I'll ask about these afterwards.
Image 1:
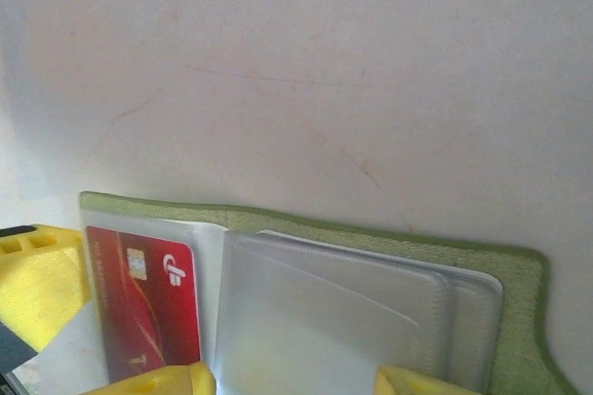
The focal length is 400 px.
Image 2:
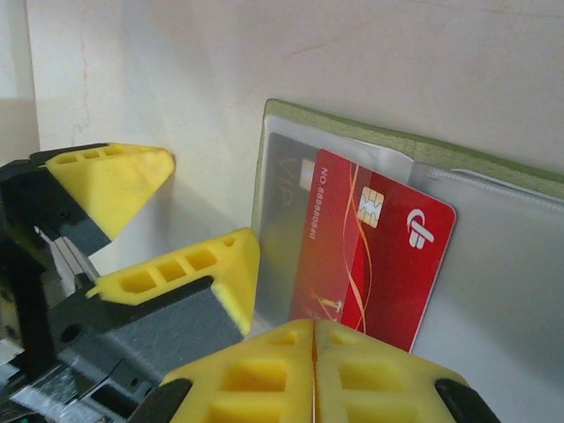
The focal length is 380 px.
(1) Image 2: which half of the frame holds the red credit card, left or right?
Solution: right
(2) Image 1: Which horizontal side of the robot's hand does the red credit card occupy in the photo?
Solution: left
